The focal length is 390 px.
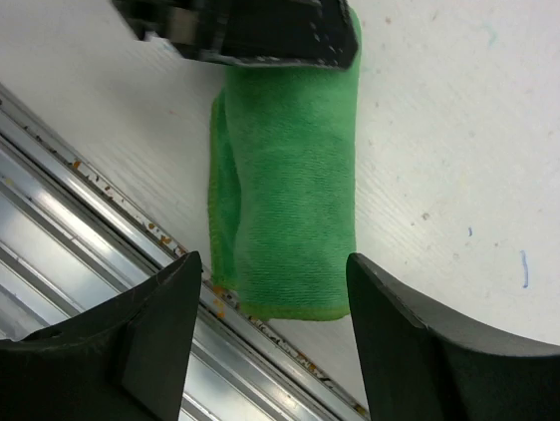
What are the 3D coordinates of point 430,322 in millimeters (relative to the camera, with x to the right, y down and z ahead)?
(32, 24, 82)

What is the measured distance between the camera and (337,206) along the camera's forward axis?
184 millimetres

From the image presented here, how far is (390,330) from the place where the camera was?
0.094 m

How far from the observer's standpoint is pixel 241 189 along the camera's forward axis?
196 mm

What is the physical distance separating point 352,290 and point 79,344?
0.098 m

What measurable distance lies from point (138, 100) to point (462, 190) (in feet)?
0.681

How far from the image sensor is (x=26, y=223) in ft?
0.737

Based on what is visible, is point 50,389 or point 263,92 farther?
point 263,92

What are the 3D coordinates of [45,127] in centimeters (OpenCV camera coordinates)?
(-13.8, -4.9, 22.8)

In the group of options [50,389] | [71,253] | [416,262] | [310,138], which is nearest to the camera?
[50,389]

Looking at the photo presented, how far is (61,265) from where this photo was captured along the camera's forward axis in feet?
0.743

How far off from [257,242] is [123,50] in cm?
14.5

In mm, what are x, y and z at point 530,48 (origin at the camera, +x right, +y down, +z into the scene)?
(161, -104, 252)

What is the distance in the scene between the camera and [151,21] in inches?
4.36

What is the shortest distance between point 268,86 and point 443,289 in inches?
6.64

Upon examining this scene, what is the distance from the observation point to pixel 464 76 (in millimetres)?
248

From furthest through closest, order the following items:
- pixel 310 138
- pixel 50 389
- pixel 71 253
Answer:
pixel 71 253 → pixel 310 138 → pixel 50 389

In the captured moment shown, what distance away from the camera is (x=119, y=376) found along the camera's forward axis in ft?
0.238

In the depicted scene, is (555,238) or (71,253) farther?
(555,238)

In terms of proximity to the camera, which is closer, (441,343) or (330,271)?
(441,343)

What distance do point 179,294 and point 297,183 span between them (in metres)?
0.081

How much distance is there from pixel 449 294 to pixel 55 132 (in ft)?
0.858

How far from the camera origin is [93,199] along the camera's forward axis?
0.756 ft
